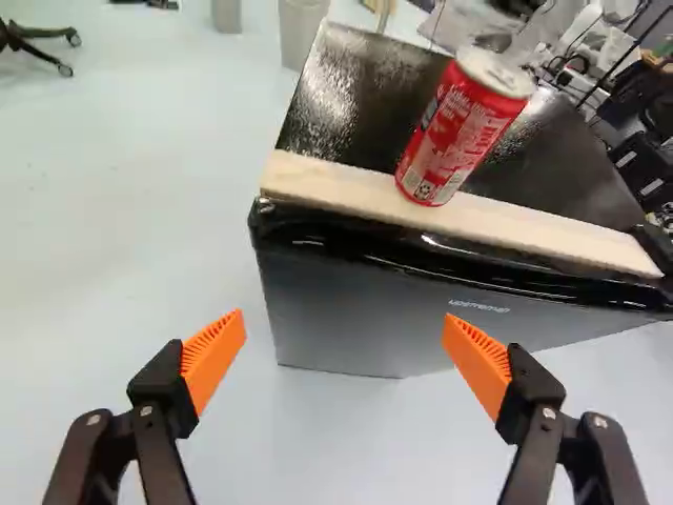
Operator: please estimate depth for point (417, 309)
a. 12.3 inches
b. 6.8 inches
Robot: a.
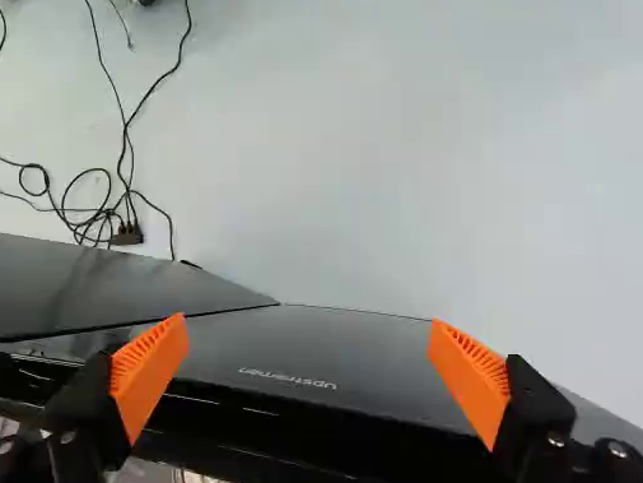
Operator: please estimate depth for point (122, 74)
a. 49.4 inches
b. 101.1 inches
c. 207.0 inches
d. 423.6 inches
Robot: a.
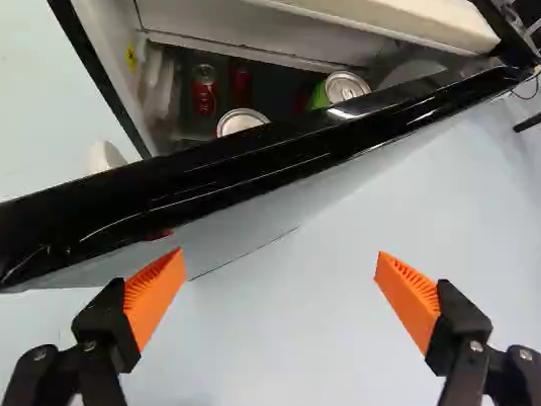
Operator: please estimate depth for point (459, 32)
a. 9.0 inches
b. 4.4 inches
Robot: a.
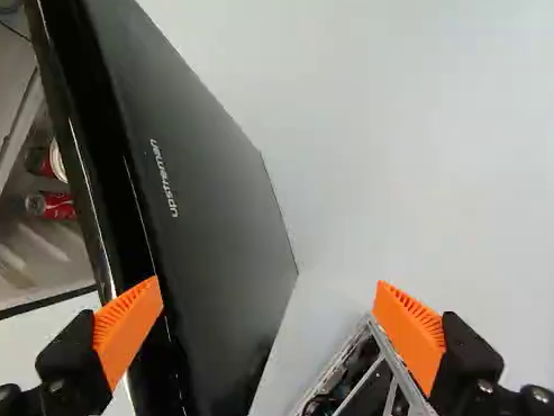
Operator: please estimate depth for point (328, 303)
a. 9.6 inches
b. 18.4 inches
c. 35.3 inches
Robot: c.
